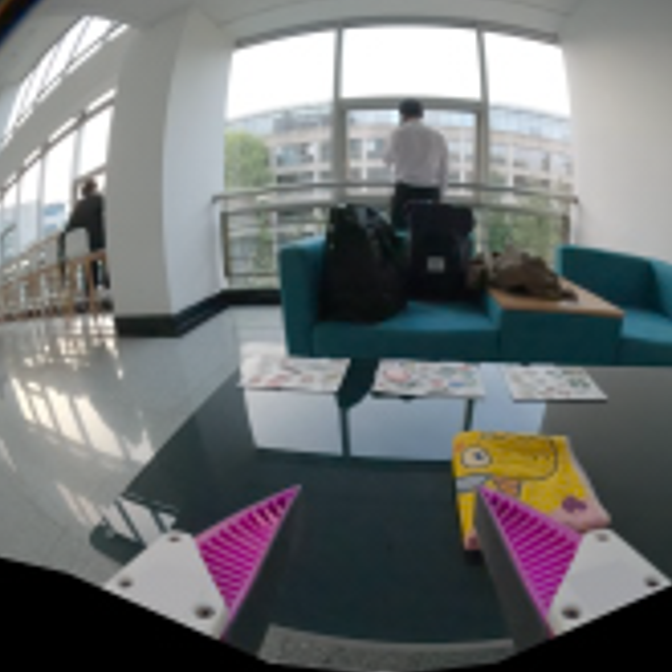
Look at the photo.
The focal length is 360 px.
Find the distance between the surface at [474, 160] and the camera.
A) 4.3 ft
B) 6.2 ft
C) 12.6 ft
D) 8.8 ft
D
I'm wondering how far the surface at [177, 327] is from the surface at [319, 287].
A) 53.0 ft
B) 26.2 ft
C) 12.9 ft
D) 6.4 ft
D
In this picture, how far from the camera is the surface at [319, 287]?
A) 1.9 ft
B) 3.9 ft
B
